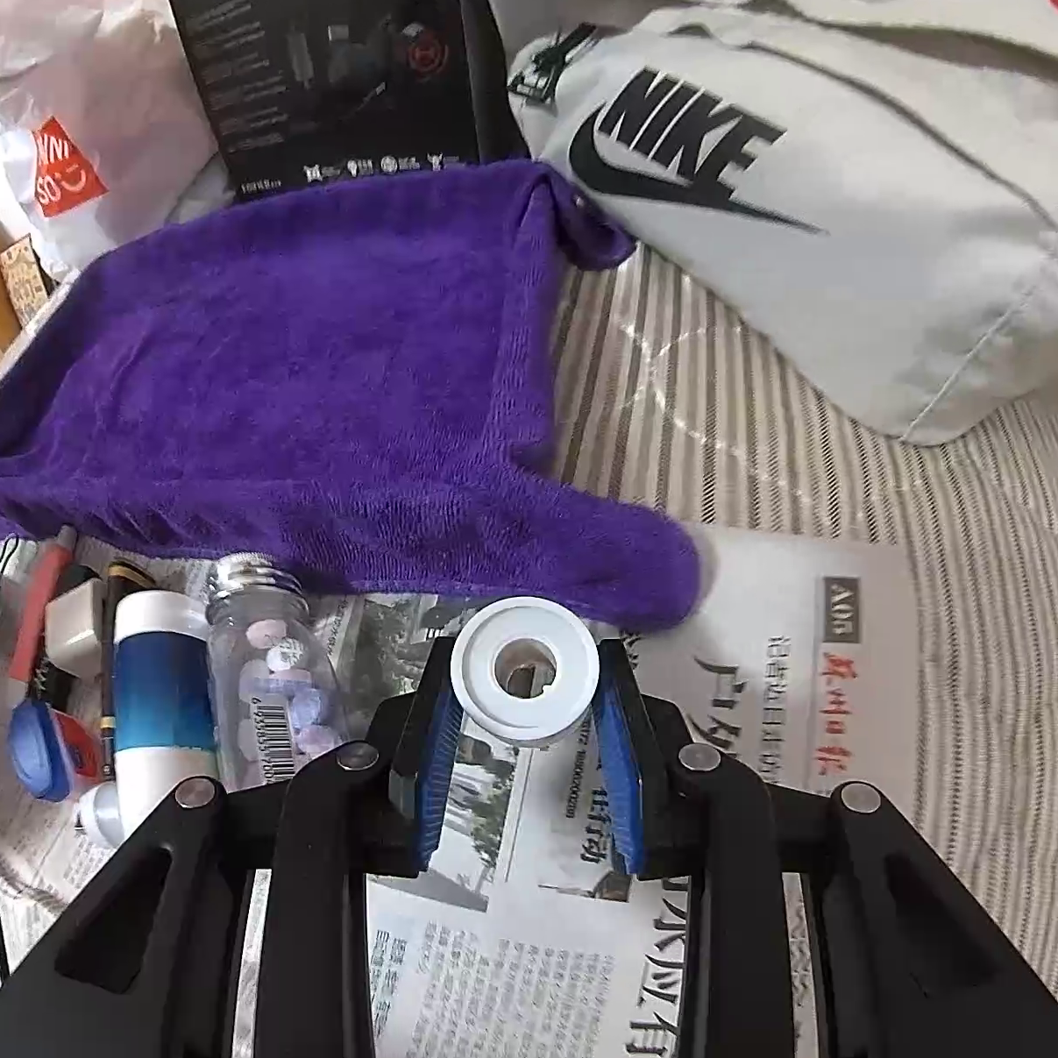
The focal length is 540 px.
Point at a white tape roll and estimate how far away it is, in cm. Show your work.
Location: (514, 642)
Endpoints: (458, 636), (590, 702)
Apparent size = sqrt((590 - 458)^2 + (702 - 636)^2) = 148 px
True size: about 2.8 cm
Depth = focal length * true size / apparent size = 540 * 2.8 / 148 = 10.2 cm
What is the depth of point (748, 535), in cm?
15.8
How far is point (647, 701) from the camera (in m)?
0.091
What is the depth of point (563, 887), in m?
0.115
